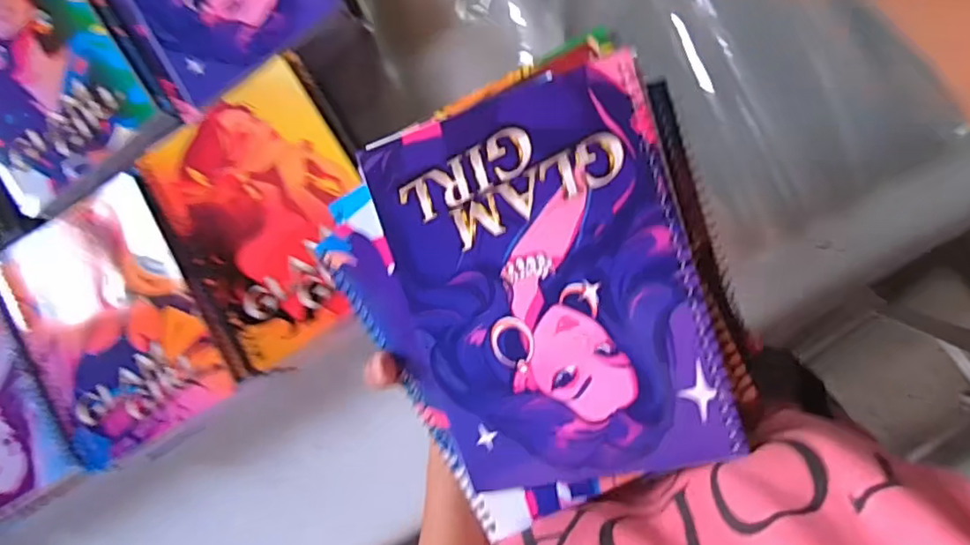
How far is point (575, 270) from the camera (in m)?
0.297
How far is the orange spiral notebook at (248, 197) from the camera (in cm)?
46.7
